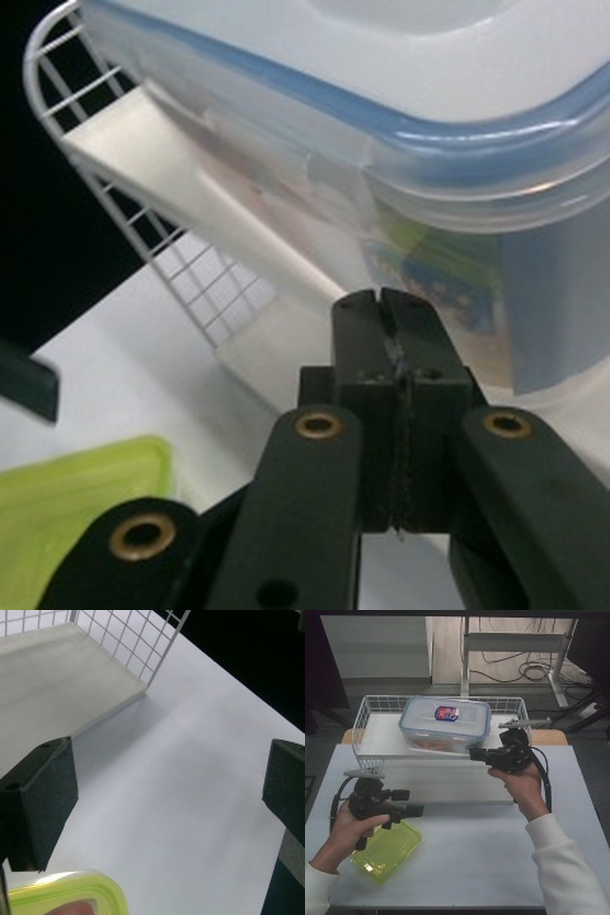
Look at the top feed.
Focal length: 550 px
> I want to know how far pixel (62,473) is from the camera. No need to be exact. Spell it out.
Three hundred fifty-one millimetres.
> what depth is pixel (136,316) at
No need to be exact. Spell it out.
Five hundred four millimetres.
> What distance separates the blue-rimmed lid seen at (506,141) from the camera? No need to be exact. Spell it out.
Seventy-three millimetres.
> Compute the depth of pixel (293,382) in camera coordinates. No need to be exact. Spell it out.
Three hundred seventy-three millimetres.
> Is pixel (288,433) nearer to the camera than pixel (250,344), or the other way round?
Pixel (288,433).
